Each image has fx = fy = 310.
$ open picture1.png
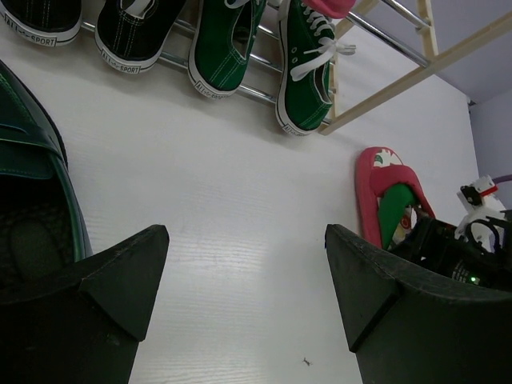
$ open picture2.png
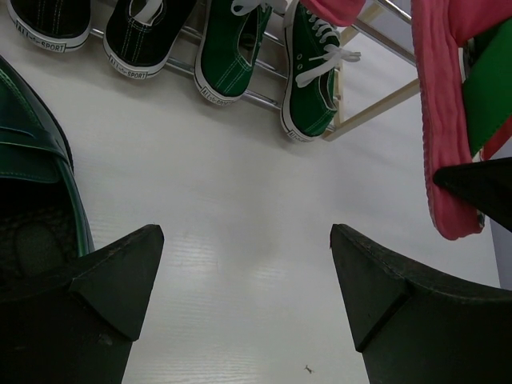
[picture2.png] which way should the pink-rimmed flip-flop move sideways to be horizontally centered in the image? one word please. Left.
